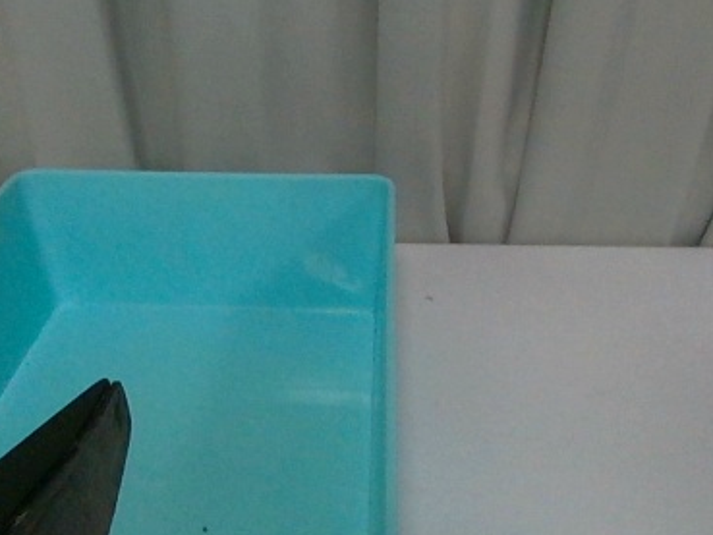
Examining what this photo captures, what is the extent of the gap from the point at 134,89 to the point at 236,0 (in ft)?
0.33

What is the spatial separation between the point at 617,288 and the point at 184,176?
0.31 m

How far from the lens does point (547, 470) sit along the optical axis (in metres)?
0.41

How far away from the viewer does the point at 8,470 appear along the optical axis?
3.16 inches

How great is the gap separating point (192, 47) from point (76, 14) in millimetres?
72

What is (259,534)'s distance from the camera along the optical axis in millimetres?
369

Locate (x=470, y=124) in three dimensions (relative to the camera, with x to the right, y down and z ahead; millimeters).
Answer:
(77, -97, 518)

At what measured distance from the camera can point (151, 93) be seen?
512 mm

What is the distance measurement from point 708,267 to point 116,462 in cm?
55.2

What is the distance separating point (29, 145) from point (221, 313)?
182mm

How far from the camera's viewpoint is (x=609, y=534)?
378 mm

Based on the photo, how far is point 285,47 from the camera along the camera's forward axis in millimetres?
484

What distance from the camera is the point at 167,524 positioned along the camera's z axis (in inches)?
14.68

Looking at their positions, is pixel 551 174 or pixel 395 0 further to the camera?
pixel 551 174

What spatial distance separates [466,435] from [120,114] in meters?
0.30

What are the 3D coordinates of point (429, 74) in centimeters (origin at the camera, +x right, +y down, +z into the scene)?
(4.6, -12.2, 48.1)

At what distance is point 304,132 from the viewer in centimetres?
52.2

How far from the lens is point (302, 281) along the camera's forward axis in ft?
1.65

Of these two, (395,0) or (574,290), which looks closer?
(395,0)

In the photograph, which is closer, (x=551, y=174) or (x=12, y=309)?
(x=12, y=309)

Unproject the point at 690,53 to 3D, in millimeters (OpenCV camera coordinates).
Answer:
(211, -135, 477)
